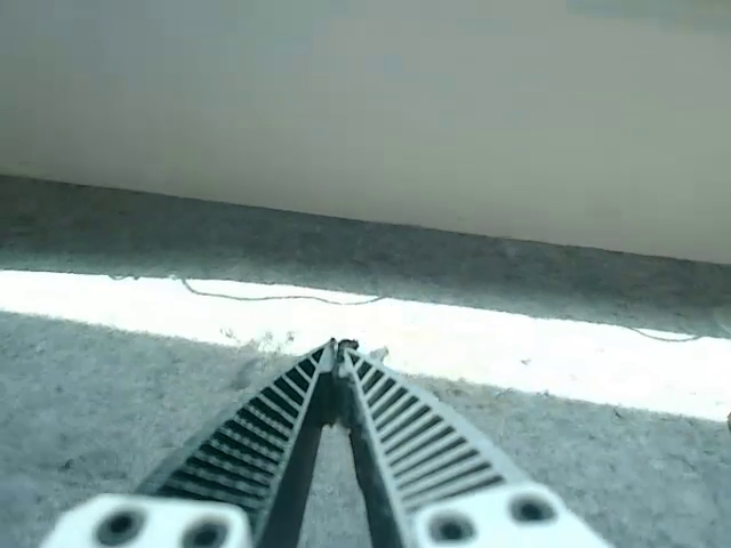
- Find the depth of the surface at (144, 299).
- 0.365m
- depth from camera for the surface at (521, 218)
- 0.491m
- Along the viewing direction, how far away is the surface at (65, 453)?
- 0.257m
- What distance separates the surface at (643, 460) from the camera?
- 0.293m
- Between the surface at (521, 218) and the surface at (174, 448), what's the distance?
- 0.363m
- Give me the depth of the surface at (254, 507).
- 0.081m
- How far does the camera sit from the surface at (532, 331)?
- 0.382m
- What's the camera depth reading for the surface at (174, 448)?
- 0.267m
